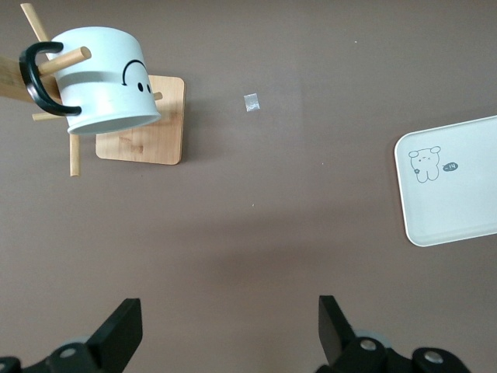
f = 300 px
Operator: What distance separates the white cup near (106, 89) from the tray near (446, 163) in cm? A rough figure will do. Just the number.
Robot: 58
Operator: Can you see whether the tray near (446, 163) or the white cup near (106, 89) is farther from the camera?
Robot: tray
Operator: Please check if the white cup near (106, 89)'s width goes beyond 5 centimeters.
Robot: yep
